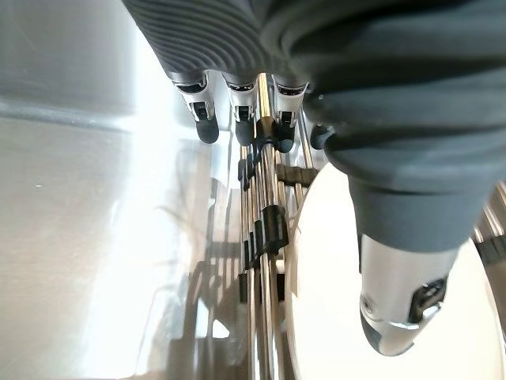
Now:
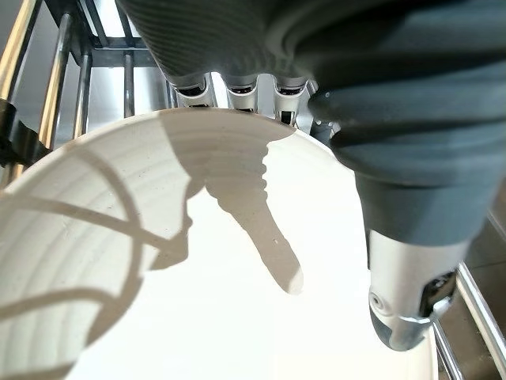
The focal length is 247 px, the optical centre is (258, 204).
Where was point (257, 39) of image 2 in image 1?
on the gripper
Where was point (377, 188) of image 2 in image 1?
on the gripper
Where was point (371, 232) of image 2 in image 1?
on the gripper
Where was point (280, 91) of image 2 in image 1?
on the gripper
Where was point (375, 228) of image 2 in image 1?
on the gripper
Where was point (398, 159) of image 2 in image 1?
on the gripper
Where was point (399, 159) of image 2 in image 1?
on the gripper
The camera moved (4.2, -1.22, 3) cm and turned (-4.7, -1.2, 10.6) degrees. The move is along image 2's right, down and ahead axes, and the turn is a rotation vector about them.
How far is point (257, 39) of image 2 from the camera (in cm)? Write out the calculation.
Same point in image 1: it moves with the camera, so can't triangulate
Depth by eye ≈ 6.6 cm
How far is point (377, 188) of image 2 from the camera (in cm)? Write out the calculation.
Same point in image 1: it moves with the camera, so can't triangulate
Depth by eye ≈ 6.2 cm
